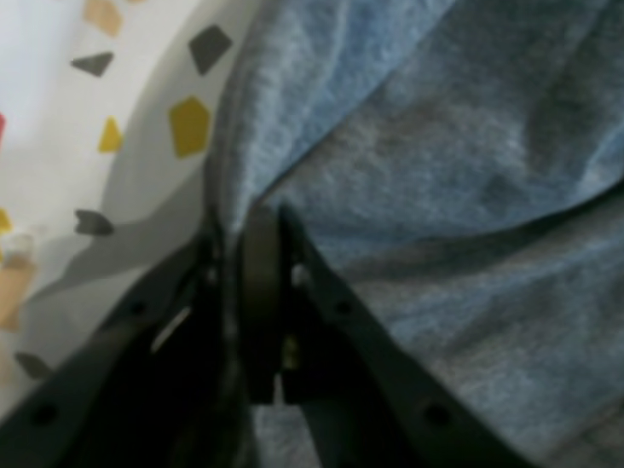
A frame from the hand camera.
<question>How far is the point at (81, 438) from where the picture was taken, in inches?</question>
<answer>Roughly 2.2 in from the viewpoint.</answer>
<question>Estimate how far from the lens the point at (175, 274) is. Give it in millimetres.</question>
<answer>92 mm or so.</answer>
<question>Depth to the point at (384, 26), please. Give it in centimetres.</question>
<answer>Roughly 13.1 cm from the viewpoint.</answer>
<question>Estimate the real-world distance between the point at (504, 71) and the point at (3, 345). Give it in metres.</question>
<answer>Just about 0.157 m.</answer>
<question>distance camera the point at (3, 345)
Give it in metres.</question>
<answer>About 0.098 m from the camera.</answer>
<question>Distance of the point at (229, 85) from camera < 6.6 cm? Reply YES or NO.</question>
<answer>NO.</answer>
